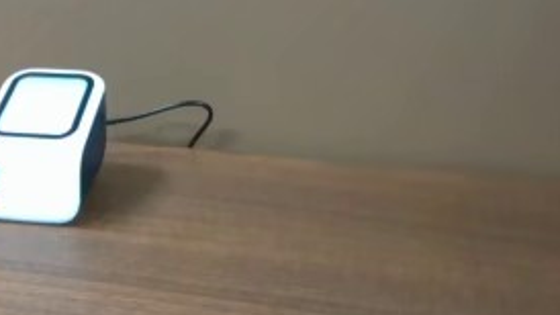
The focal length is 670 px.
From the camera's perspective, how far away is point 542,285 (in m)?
0.47

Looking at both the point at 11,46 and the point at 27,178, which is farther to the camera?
the point at 11,46

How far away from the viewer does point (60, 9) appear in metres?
0.62

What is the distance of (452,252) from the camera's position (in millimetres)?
506

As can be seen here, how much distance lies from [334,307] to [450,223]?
6.26 inches

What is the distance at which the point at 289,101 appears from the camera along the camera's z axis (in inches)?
25.13

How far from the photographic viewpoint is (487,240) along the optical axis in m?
0.53

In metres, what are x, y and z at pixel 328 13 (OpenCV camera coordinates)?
(0.041, -0.128, 0.602)

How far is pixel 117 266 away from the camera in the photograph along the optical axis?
45.7 cm

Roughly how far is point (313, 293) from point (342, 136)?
0.769 ft

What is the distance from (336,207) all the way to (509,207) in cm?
14.5

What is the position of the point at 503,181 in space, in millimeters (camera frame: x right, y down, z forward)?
(199, 22, 628)

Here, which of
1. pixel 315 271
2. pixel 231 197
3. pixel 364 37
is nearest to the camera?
pixel 315 271

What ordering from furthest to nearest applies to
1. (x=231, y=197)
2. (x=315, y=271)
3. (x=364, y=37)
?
1. (x=364, y=37)
2. (x=231, y=197)
3. (x=315, y=271)

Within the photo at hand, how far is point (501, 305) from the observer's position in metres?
0.45

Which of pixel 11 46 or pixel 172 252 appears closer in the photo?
pixel 172 252

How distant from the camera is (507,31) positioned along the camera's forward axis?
598 millimetres

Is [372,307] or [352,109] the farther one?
[352,109]

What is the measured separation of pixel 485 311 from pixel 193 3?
359mm

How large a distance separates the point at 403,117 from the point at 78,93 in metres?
0.30

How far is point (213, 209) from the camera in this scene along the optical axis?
0.54 meters

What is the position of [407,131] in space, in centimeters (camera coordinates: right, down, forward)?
(11.7, -2.4, 64.3)

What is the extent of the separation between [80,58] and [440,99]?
343mm
